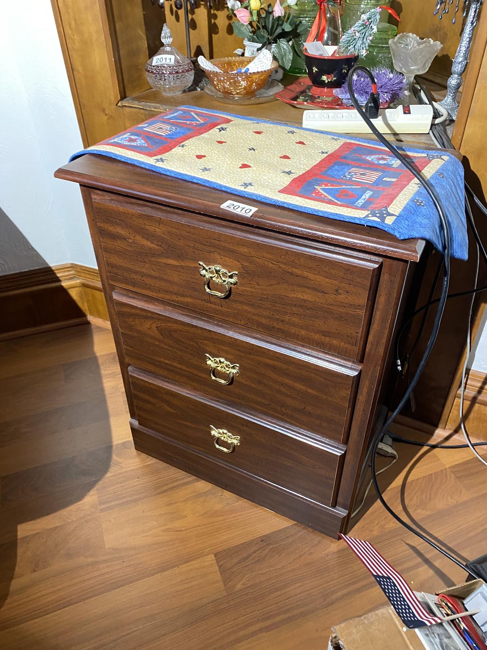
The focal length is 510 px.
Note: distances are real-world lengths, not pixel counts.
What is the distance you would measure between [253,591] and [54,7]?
1.33m

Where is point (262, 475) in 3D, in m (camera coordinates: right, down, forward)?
(0.04, 0.33, 1.12)

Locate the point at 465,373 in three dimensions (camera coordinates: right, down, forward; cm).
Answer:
(53, 12, 124)

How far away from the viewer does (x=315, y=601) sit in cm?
103

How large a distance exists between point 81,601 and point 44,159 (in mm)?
1107

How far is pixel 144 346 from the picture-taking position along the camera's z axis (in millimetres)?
1052

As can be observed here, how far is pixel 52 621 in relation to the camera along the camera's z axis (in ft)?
3.29

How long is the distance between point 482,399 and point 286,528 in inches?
22.4

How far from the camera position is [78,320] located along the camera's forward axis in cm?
172

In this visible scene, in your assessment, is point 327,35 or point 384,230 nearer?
point 384,230

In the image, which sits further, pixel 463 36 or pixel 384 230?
pixel 463 36

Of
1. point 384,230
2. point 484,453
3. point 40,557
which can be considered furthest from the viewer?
point 484,453

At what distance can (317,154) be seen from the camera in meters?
0.87

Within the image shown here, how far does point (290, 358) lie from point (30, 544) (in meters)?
0.73

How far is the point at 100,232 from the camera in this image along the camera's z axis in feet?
3.05

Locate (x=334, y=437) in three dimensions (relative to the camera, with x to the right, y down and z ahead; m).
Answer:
(0.17, 0.20, 0.94)

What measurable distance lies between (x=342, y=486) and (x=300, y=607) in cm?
26

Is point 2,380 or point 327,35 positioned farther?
point 2,380

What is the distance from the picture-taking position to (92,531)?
1.15 meters

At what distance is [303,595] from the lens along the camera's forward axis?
3.41 ft

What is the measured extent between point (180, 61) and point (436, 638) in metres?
1.22

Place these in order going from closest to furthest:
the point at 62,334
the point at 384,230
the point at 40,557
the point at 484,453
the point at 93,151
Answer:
the point at 384,230 < the point at 93,151 < the point at 40,557 < the point at 484,453 < the point at 62,334

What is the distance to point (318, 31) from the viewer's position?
111 cm
